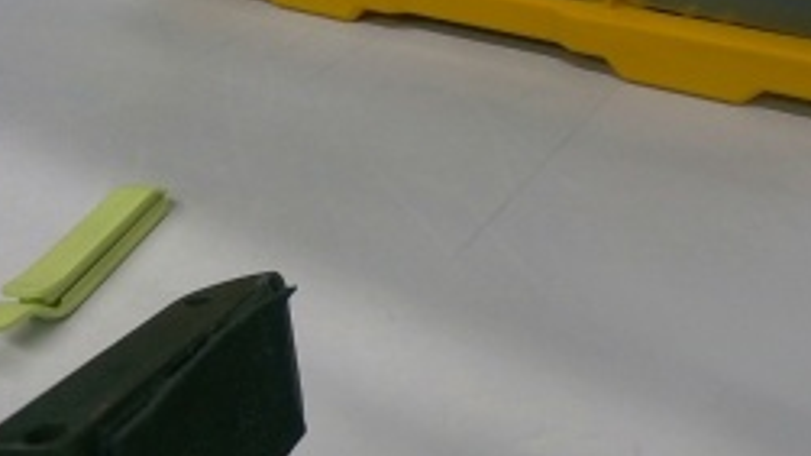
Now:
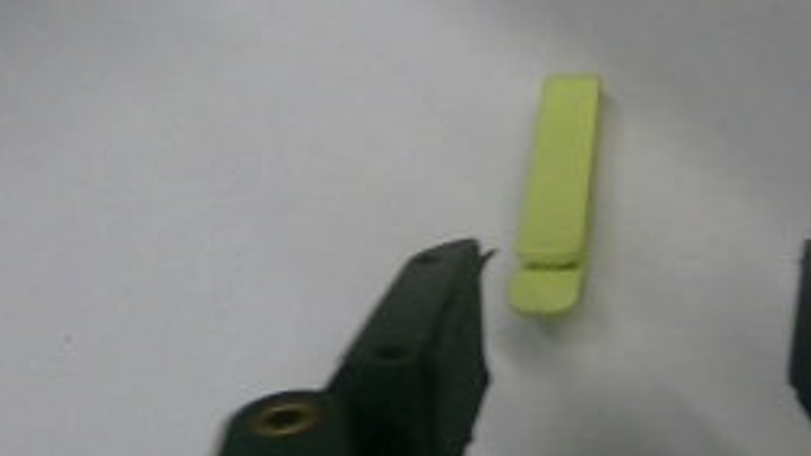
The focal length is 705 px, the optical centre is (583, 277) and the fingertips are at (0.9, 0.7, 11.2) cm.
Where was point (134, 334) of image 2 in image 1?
out of view
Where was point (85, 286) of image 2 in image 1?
out of view
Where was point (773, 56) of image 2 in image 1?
[277, 159]
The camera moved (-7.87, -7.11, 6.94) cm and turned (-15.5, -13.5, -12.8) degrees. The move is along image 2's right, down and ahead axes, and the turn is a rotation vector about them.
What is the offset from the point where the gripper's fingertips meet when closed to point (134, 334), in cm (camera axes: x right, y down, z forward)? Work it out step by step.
Match in image 1: out of view, so can't triangulate
Estimated depth ≈ 14.2 cm
Right of the camera = (x - centre x) * depth / focal length = (134 - 583) * 14.2 / 705 = -9.0 cm
Down from the camera = (y - centre y) * depth / focal length = (334 - 277) * 14.2 / 705 = 1.1 cm
From the fingertips = (right, down, depth) - fingertips = (-9.0, 1.1, 14.2) - (0.9, 0.7, 11.2) = (-9.9, 0.4, 3.0) cm
Is that point where the fingertips would close? no
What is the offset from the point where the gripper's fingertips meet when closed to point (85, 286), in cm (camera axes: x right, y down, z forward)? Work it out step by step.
Match in image 1: out of view, so can't triangulate
Estimated depth ≈ 14.9 cm
Right of the camera = (x - centre x) * depth / focal length = (85 - 583) * 14.9 / 705 = -10.5 cm
Down from the camera = (y - centre y) * depth / focal length = (286 - 277) * 14.9 / 705 = 0.2 cm
From the fingertips = (right, down, depth) - fingertips = (-10.5, 0.2, 14.9) - (0.9, 0.7, 11.2) = (-11.4, -0.5, 3.7) cm
Is that point where the fingertips would close? no
